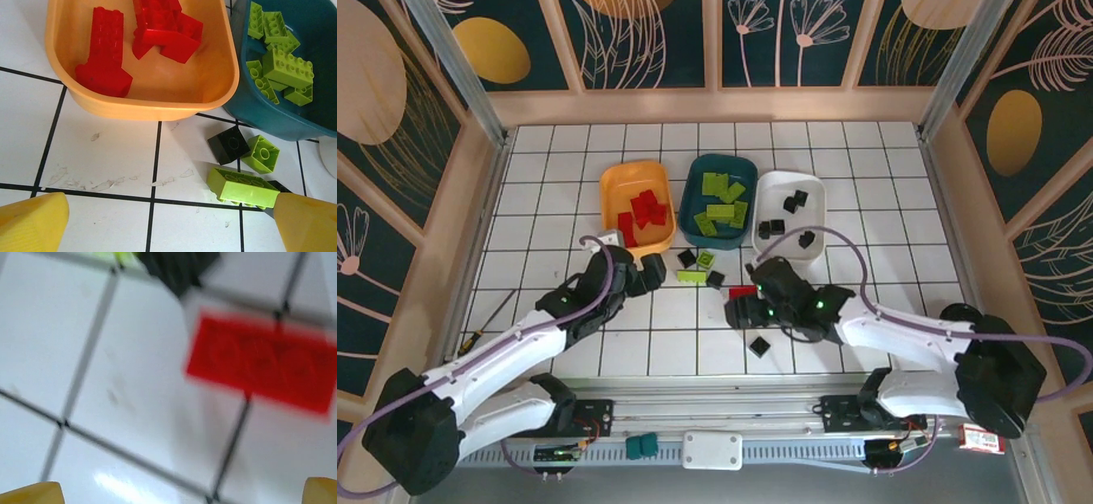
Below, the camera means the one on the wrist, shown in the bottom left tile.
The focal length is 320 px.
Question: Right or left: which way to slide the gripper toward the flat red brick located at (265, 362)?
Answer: Right

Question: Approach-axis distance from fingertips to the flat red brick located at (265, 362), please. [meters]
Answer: 0.059 m

